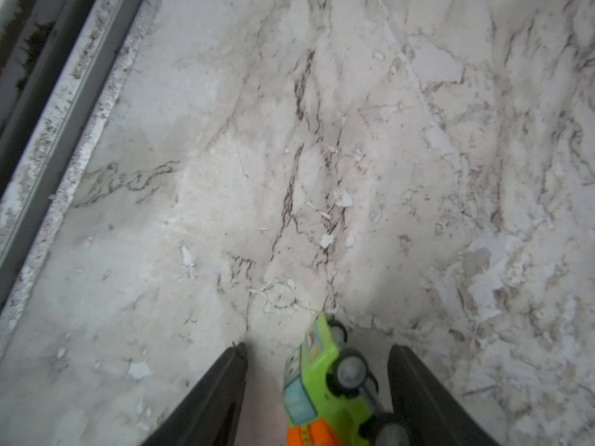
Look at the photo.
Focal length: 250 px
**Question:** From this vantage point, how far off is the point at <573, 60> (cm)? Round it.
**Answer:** That's 12 cm.

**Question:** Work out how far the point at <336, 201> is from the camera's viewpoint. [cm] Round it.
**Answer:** 11 cm or so.

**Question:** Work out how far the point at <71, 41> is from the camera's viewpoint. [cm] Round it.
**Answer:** Around 12 cm.

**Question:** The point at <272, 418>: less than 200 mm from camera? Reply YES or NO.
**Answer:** YES.

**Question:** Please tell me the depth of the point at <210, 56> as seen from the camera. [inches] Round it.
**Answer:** It's 4 in away.

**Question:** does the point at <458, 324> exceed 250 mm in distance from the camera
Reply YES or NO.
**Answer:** NO.

